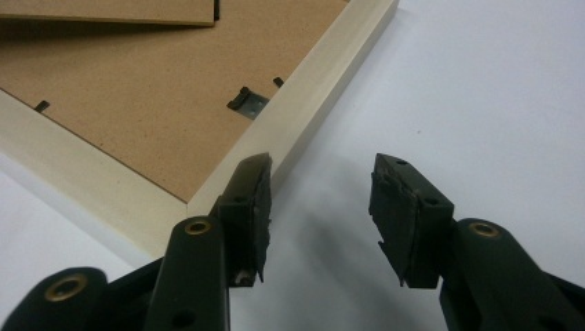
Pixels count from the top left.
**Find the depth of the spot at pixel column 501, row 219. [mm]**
132 mm.

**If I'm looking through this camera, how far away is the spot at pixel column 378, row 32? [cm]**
17.9 cm.

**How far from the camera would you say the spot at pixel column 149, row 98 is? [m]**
The depth is 0.144 m.

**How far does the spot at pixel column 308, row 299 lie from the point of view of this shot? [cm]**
Close to 11.9 cm.

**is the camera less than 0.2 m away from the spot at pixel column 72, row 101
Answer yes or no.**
yes

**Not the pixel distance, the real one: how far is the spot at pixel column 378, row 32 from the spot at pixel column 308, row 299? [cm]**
Around 15.3 cm.

